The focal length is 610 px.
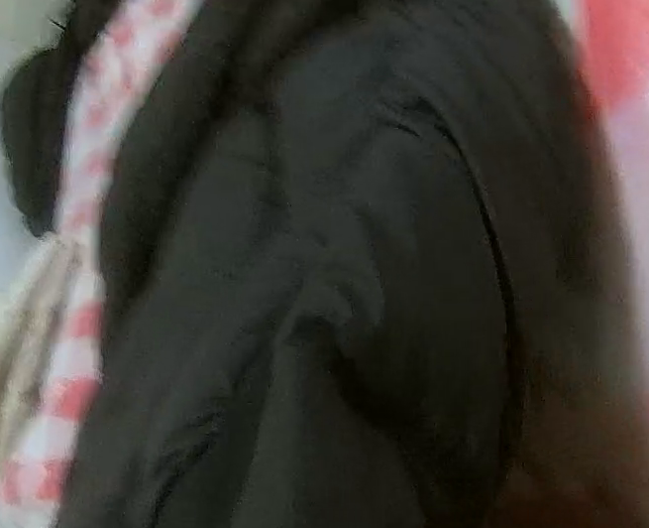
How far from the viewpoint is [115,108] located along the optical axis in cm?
102.8

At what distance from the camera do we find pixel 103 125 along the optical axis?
3.443 ft

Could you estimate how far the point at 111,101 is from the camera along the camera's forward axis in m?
1.043

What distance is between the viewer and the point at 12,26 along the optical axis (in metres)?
1.451

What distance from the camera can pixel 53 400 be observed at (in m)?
0.736

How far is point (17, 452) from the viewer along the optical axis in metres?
0.676

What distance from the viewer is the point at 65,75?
1.126 meters
